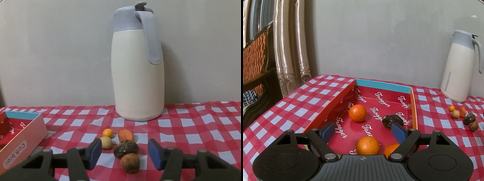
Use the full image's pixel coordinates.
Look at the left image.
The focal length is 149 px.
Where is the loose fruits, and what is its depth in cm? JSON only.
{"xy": [127, 150], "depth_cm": 22.2}
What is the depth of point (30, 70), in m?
0.499
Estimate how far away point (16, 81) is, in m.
0.530
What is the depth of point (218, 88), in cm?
42.6
